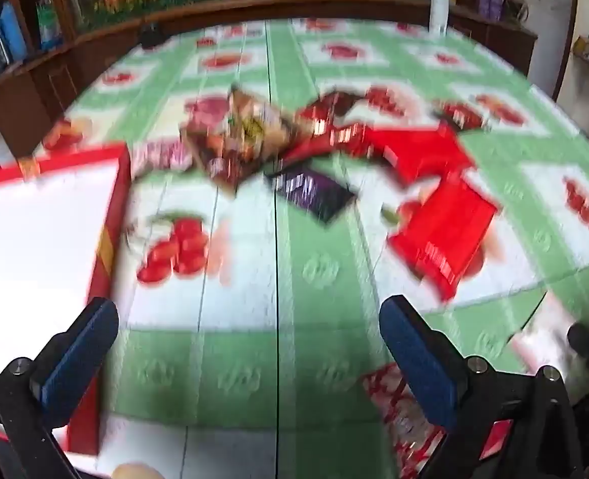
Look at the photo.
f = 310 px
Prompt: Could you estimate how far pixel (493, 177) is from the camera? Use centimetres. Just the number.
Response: 25.6

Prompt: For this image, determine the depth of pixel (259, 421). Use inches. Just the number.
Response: 5.6

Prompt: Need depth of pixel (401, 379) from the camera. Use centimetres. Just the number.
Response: 15.4

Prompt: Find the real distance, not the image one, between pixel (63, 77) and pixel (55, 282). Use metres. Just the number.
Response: 1.452

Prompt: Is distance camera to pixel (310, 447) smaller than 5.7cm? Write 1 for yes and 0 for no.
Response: 0

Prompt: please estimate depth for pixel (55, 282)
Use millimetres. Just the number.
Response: 177

